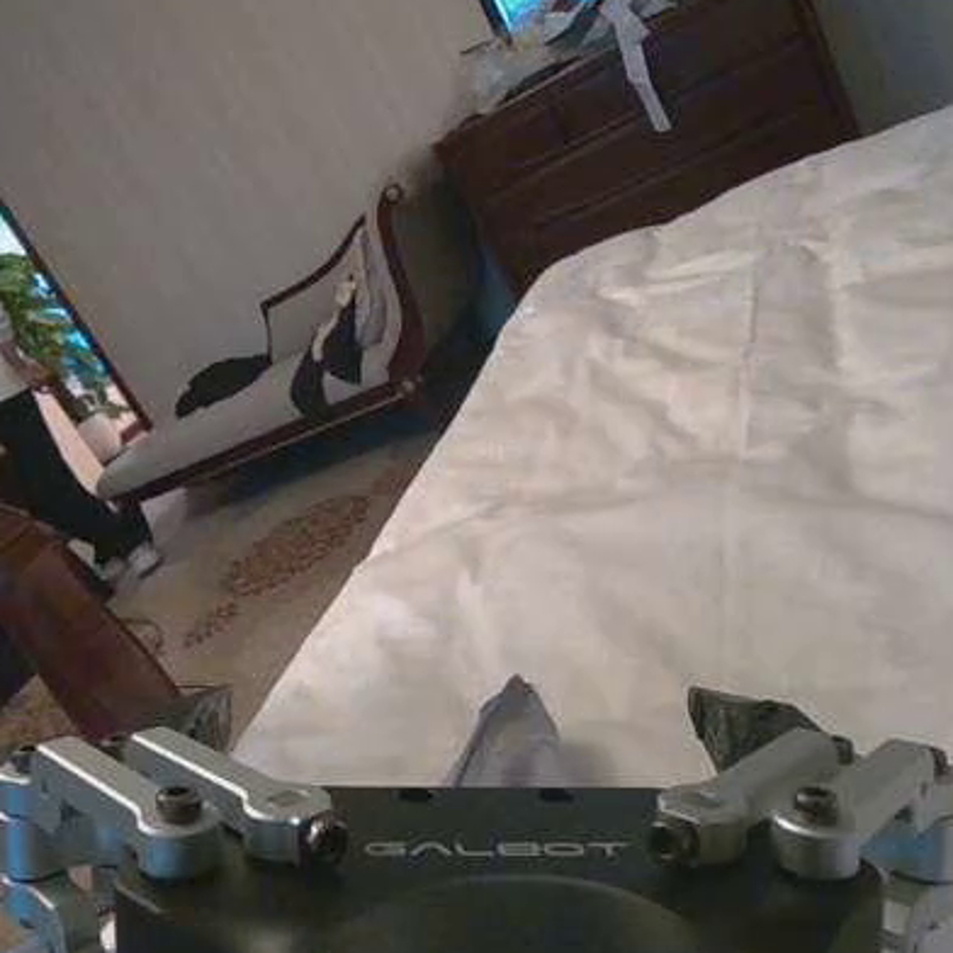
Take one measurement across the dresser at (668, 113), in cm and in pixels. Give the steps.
Physical span ≈ 114.4 cm
Edge pixels: (470, 206), (824, 40)
Apparent span = √((824 − 470)² + (206 − 40)²) = 391 px
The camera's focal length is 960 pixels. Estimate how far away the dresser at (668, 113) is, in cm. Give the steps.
Distance from the camera = focal length × physical span ÷ apparent span = 960 × 114.4 ÷ 391 = 280.9 cm
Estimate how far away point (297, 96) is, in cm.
368.7
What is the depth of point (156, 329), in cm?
444.7
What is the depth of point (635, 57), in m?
2.760
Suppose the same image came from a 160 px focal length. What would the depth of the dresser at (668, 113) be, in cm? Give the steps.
Distance from the camera = focal length × physical span ÷ apparent span = 160 × 114.4 ÷ 391 = 46.8 cm
